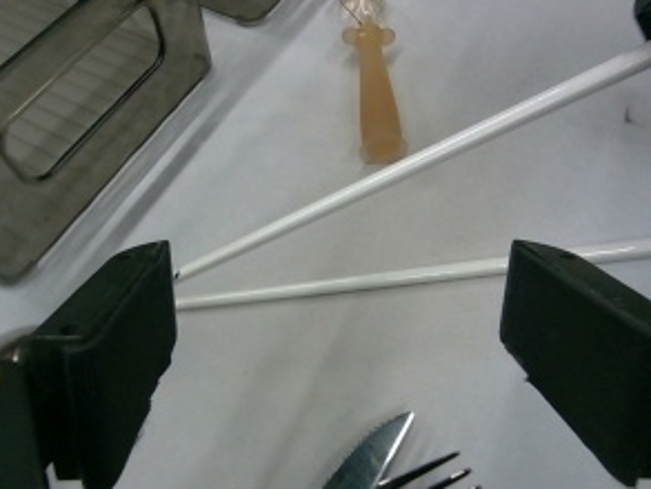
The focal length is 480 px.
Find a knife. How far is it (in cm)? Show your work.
Position in the image: (365, 463)
Edge pixels: (355, 449), (383, 472)
Apparent size = sqrt((383 - 355)^2 + (472 - 449)^2) = 36 px
Physical size ≈ 1.1 cm
Distance from the camera = focal length * physical size / apparent size = 480 * 1.1 / 36 = 14.7 cm
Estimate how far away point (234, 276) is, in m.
0.197
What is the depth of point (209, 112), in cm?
24.1
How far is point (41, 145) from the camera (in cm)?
23.0
